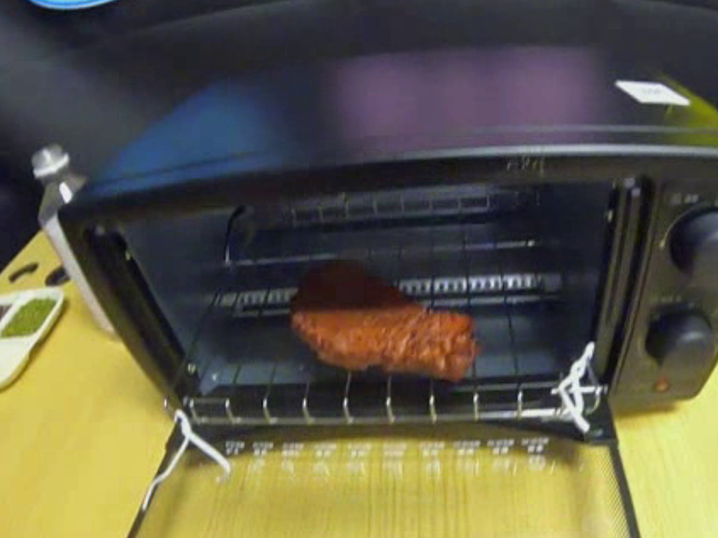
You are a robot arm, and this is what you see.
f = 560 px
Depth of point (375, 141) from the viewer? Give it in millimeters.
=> Approximately 230 millimeters
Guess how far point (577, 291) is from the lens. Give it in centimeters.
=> Approximately 29.1 centimeters
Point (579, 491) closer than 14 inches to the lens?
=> Yes
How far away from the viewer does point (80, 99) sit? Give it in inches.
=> Approximately 26.1 inches
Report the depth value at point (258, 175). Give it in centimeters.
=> Approximately 22.6 centimeters
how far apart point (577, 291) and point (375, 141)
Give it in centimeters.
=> Approximately 14.9 centimeters
